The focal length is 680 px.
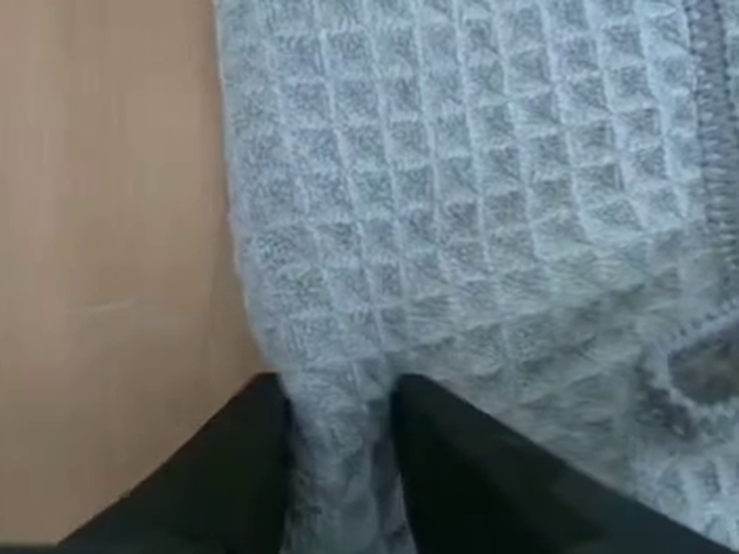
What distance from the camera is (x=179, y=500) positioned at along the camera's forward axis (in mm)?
63

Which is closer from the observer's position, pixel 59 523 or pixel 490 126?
pixel 59 523

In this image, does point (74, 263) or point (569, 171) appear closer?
point (74, 263)

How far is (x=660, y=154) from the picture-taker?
0.408ft

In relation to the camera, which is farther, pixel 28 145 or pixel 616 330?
pixel 616 330

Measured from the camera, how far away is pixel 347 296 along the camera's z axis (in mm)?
109

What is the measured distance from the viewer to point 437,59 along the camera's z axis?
0.12m

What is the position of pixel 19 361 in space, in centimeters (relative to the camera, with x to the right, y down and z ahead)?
(-5.3, 1.3, 9.7)

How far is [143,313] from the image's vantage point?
0.334ft

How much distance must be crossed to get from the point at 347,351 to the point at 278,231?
0.02 m

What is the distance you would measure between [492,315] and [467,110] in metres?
0.03

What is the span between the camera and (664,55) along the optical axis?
0.413 feet

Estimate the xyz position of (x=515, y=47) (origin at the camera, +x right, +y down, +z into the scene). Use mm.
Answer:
(24, -38, 120)

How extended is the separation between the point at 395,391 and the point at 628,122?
0.06 metres

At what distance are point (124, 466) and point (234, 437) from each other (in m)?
0.03

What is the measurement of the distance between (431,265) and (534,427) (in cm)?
3.1

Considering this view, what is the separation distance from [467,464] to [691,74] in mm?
85

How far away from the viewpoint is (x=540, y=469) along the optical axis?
0.258ft

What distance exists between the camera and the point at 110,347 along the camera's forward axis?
0.10 metres

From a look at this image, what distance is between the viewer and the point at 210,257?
10.5 centimetres

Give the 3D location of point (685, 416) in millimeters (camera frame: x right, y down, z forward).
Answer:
(51, 23, 119)
